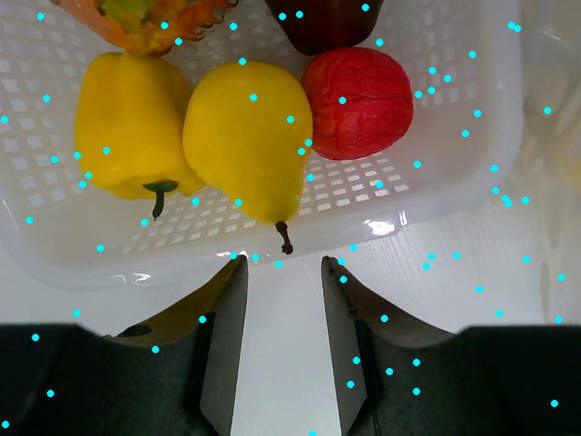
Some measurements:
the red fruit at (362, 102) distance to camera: 188 millimetres
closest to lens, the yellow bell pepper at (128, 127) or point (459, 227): the yellow bell pepper at (128, 127)
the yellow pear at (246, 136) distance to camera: 179 millimetres
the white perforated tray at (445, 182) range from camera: 173 millimetres
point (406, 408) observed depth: 56 millimetres
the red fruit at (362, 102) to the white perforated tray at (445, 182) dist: 60 millimetres
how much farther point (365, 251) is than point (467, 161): 117 millimetres
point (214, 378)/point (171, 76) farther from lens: point (171, 76)
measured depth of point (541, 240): 279 millimetres
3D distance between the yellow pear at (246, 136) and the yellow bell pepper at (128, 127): 70 millimetres
